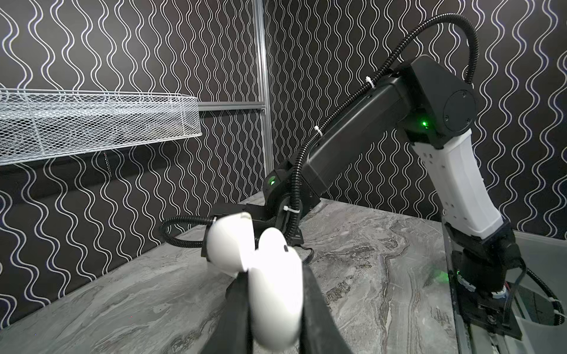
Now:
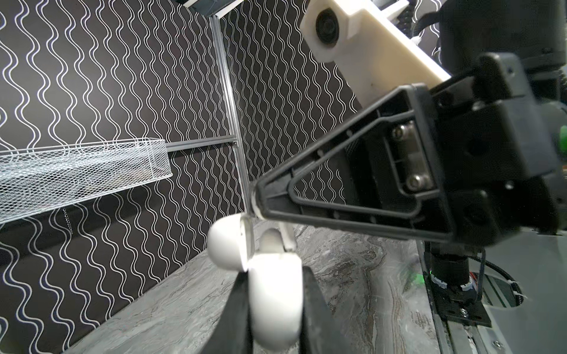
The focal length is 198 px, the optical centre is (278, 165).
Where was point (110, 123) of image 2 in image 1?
[146, 74]
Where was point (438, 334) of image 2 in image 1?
[458, 335]
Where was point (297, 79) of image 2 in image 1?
[338, 46]
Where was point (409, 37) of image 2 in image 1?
out of view
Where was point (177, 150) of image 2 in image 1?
[207, 111]
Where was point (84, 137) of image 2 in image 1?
[122, 86]
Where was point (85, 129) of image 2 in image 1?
[123, 78]
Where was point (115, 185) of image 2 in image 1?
[149, 137]
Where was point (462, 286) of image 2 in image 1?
[494, 293]
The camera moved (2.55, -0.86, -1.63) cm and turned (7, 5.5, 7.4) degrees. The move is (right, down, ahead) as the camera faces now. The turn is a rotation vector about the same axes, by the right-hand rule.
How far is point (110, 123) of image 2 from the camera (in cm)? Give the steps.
Same point in image 1: (146, 74)
Lens distortion: small, but non-square pixels can throw off triangulation
Depth ≈ 59.5 cm
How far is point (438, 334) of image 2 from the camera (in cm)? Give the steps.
Same point in image 1: (458, 335)
Lens distortion: small, but non-square pixels can throw off triangulation
Depth ≈ 34.0 cm
